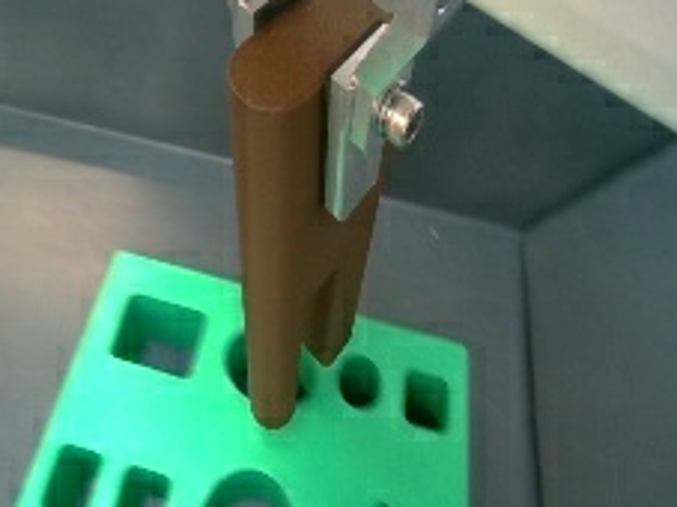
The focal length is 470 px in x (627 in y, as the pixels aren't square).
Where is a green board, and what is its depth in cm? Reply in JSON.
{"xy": [150, 436], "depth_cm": 25.7}
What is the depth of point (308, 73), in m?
0.114
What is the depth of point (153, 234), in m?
0.377
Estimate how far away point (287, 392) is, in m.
0.208
